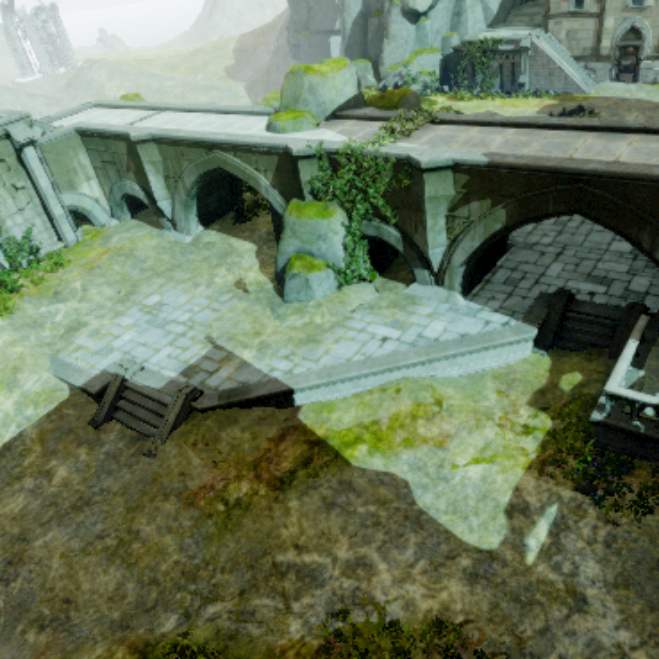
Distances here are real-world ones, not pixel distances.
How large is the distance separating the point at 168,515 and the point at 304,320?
27.0ft

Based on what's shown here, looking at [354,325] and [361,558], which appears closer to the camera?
[361,558]

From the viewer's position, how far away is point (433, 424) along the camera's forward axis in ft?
55.6

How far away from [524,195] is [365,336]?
6.62 m

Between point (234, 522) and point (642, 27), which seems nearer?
point (234, 522)

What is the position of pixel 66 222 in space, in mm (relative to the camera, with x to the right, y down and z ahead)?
(-12861, -5138, 29230)

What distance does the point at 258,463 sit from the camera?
54.1 ft

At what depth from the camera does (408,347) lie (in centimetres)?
1854

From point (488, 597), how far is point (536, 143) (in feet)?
44.4

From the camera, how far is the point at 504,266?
21731 mm

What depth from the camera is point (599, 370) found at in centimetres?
1708

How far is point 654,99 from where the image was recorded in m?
38.7

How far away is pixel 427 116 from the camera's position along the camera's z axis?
2078 centimetres

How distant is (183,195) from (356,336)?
12.3m

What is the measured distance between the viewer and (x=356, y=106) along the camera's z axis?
2419 centimetres

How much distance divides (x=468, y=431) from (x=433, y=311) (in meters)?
5.05

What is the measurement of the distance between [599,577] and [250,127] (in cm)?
2106

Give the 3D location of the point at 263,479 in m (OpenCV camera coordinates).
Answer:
(-1.84, 4.30, 16.00)

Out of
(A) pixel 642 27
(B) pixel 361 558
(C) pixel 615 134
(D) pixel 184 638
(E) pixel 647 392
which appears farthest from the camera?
(A) pixel 642 27

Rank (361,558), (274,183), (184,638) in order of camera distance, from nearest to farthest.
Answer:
(184,638), (361,558), (274,183)

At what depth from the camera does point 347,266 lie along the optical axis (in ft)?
70.8

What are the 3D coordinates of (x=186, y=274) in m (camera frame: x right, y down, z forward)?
(-6.17, -2.30, 25.46)

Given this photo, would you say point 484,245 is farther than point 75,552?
Yes
